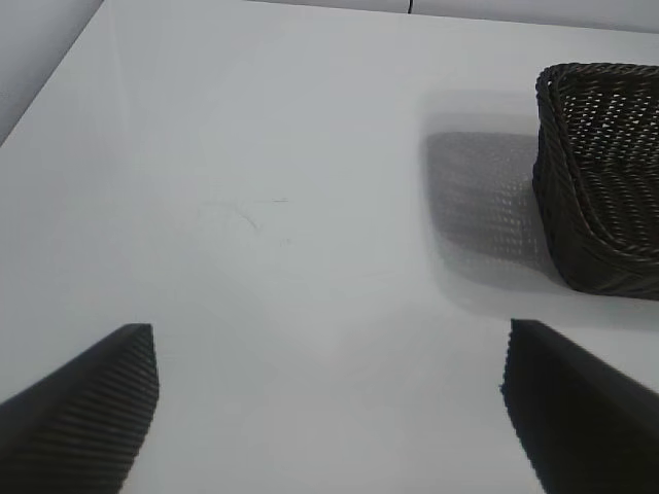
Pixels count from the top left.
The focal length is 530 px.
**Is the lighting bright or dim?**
The scene is brightly and evenly lit.

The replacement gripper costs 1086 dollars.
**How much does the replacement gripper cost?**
1086 dollars.

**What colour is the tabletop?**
The tabletop is white or pale grey.

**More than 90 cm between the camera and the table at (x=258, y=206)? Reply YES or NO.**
NO

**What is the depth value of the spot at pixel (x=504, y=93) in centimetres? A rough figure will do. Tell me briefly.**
Looks like 56 cm.

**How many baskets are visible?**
One basket.

